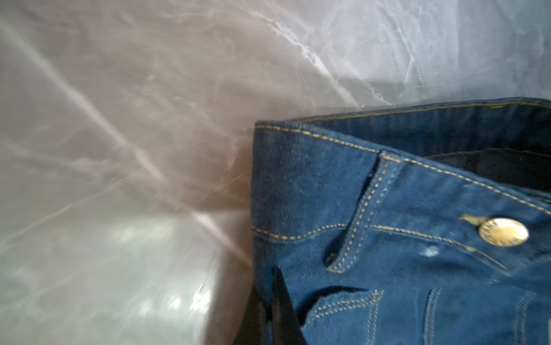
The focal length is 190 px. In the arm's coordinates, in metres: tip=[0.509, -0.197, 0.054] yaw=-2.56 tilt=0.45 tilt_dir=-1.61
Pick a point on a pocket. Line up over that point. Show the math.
Pocket: at (343, 315)
Spot straight below the gripper: (251, 244)
Offset right in the picture ~ 0.061 m
Offset up in the picture ~ -0.050 m
Picture right, in the arm's axes = (cos(yaw), sin(yaw)) = (cos(-2.56), sin(-2.56)) = (-0.836, -0.549)
Picture up, in the arm's axes = (-sin(yaw), cos(yaw)) = (0.549, -0.836)
Move = offset right * picture right + offset up * picture up = 0.061 * (-0.836, -0.549) + (-0.050) * (0.549, -0.836) = (-0.078, 0.008) m
Target = tip + move = (0.509, -0.197) + (-0.078, 0.008) = (0.431, -0.189) m
Distance to move = sqrt((-0.078)**2 + 0.008**2) = 0.078 m
Already lined up (within 0.02 m)? 0.078 >= 0.02, so no
